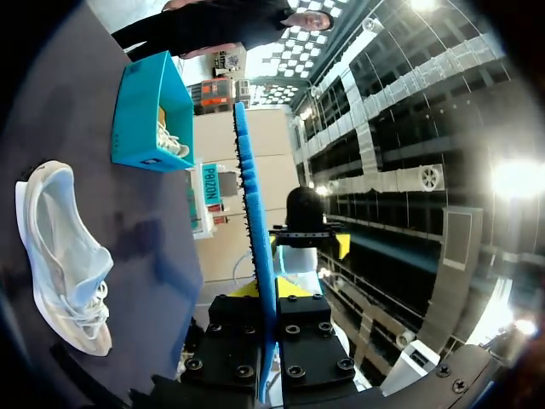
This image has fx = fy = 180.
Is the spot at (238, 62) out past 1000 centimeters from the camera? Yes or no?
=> No
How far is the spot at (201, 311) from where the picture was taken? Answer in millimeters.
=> The camera sees the spot at (201, 311) at a depth of 2111 millimeters.
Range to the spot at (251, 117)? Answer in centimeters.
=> From the lens, the spot at (251, 117) is about 246.2 centimeters away.
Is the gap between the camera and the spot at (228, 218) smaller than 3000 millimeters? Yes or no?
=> Yes
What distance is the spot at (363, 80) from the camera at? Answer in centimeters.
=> Measured from the camera, the spot at (363, 80) is 401.5 centimeters away.
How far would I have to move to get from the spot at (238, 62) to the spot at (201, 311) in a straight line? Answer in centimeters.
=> The spot at (238, 62) and the spot at (201, 311) are 830.6 centimeters apart.
